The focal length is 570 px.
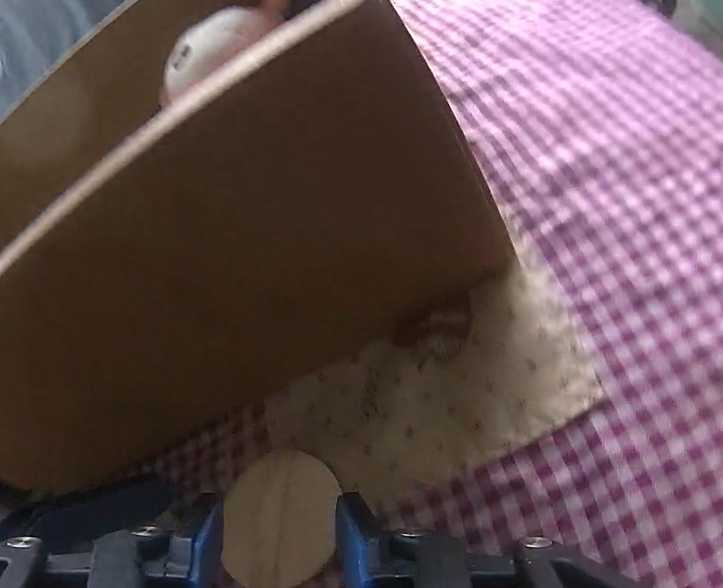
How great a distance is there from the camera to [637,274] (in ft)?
0.614

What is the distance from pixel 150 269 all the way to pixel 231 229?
29 millimetres

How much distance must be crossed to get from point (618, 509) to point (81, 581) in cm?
14.2

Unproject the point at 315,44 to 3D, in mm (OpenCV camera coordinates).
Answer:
(-10, -64, 135)

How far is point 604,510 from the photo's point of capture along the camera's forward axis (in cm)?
14.8

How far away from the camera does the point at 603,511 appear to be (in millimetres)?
148

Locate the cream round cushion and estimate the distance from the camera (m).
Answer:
(280,522), 0.191 m

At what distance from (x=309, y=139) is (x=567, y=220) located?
0.114 m

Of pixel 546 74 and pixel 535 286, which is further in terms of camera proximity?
pixel 546 74

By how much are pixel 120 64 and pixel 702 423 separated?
40.5cm

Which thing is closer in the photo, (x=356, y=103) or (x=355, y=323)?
(x=356, y=103)

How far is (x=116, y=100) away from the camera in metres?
0.383

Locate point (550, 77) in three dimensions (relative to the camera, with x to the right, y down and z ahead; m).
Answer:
(0.099, -0.112, 0.267)

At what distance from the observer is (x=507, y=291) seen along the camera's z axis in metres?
0.208

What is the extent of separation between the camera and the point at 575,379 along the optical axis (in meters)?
0.176

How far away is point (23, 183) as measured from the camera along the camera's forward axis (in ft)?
1.335

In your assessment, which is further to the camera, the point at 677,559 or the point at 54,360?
the point at 54,360

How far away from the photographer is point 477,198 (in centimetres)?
18.4
